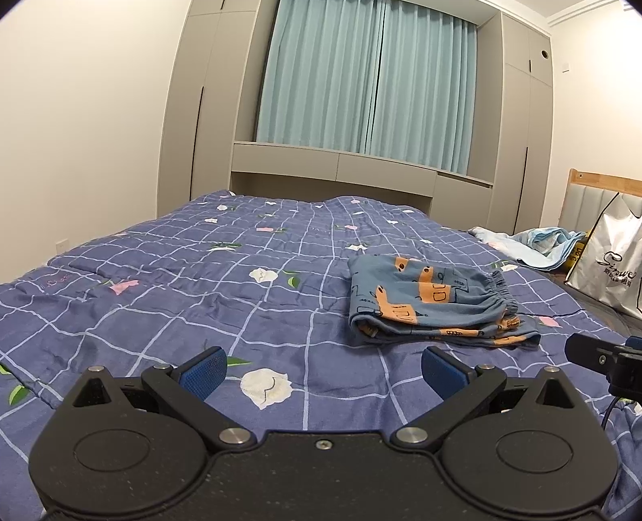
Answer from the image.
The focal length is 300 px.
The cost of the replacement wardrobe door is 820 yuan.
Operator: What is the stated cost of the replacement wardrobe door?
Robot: 820 yuan
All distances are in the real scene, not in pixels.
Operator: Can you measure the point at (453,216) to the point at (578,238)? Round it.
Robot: 1.1 m
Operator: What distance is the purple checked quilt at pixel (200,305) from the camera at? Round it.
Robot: 0.3 m
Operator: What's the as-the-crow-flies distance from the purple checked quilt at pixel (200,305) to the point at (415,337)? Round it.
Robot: 0.2 m
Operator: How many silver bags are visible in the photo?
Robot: There is one silver bag visible.
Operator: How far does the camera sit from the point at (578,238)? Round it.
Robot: 0.9 m
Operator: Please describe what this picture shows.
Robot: The picture shows a bedroom in which folded patterned clothing lies on a bed with a blue-purple checked cover, with a black gripper in the foreground and pale blue curtains and built-in cabinets behind.
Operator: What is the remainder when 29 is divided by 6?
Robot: The remainder is 5.
